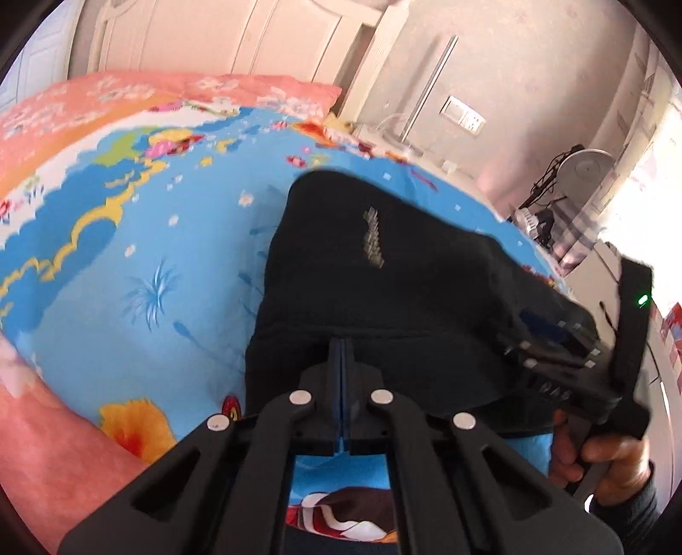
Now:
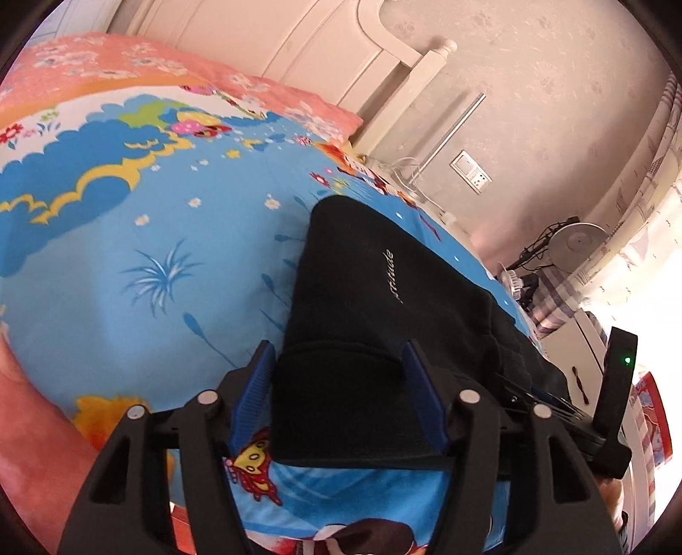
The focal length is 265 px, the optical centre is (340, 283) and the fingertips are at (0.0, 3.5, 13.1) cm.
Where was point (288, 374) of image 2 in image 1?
[256, 359]
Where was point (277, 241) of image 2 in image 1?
[251, 236]
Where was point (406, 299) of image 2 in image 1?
[391, 263]
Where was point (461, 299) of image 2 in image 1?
[457, 251]
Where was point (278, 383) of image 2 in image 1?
[249, 367]
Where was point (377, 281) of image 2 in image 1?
[354, 252]
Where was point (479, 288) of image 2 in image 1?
[479, 237]
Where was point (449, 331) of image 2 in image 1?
[443, 288]
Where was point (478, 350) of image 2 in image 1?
[478, 303]
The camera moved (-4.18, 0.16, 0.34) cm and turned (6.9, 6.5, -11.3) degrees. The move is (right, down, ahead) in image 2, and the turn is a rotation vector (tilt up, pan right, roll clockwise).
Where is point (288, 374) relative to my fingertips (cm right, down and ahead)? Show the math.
Match in image 1: (256, 359)
Lens distortion: small
With the camera's turn undone = (256, 359) rotated by (-6.9, -6.5, 11.3) degrees = (199, 376)
Shift in x = 199 - 288 = -89 px
Pixels from centre = 199 - 340 = -141 px
Depth = (focal length · move right - pixels from centre · move ahead) / shift = (265 · (-4.18) - (-141) · 0.34) / (-89) = (-1107.7 - (-47.94)) / (-89) = -1059.76 / (-89) = 11.9 cm
Right of the camera ≈ -2.5 cm
Down from the camera ≈ 4.3 cm
From the fingertips = (right, down, depth) - fingertips = (-2.5, 4.3, 11.9) - (0.0, 3.5, 13.1) = (-2.5, 0.8, -1.2) cm
Would closing now pinch that exact spot? maybe
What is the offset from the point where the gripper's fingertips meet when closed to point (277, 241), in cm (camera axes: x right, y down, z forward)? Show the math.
Match in image 1: (251, 236)
Lens distortion: small
With the camera's turn undone = (251, 236) rotated by (-6.9, -6.5, 11.3) degrees = (227, 247)
Shift in x = 227 - 277 = -50 px
Pixels from centre = 227 - 340 = -113 px
Depth = (focal length · move right - pixels from centre · move ahead) / shift = (265 · (-4.18) - (-113) · 0.34) / (-50) = (-1107.7 - (-38.42)) / (-50) = -1069.28 / (-50) = 21.4 cm
Right of the camera ≈ -5.3 cm
Down from the camera ≈ -3.4 cm
From the fingertips = (right, down, depth) - fingertips = (-5.3, -3.4, 21.4) - (0.0, 3.5, 13.1) = (-5.3, -6.9, 8.3) cm
Would closing now pinch that exact spot? no
